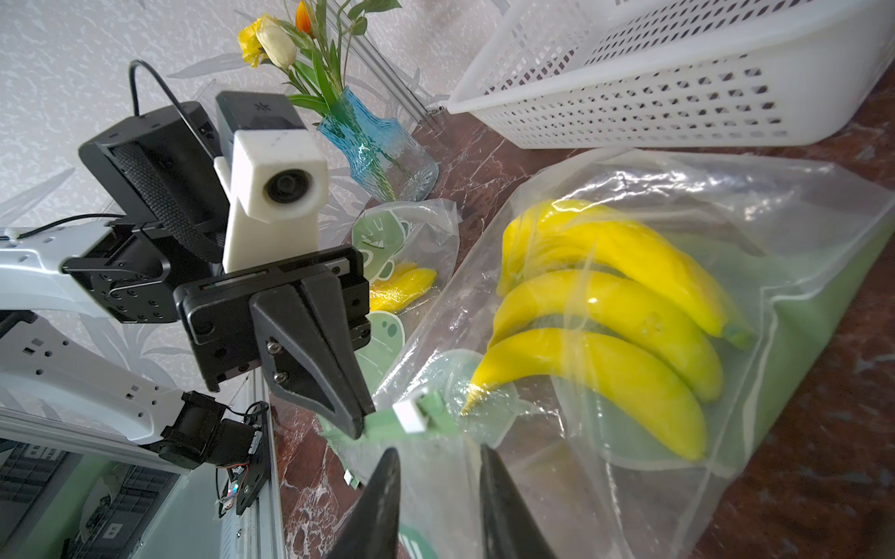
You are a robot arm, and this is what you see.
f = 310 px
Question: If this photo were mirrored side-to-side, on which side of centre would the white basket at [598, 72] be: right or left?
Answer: left

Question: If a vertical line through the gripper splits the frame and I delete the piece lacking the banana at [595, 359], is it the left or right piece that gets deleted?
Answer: left

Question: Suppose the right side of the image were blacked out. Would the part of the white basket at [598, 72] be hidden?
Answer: yes

